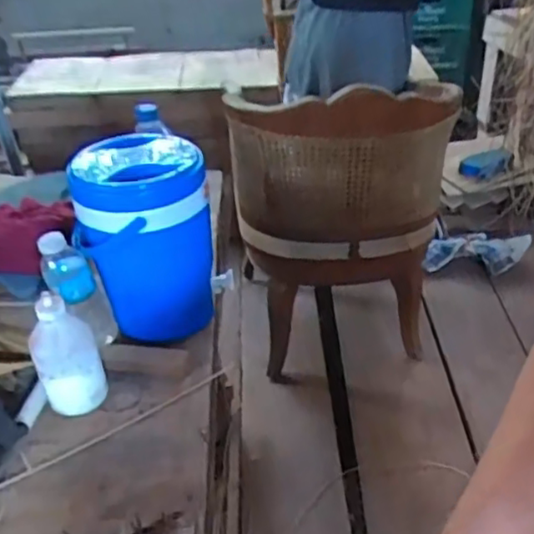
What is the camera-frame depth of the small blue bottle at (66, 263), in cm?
82.1
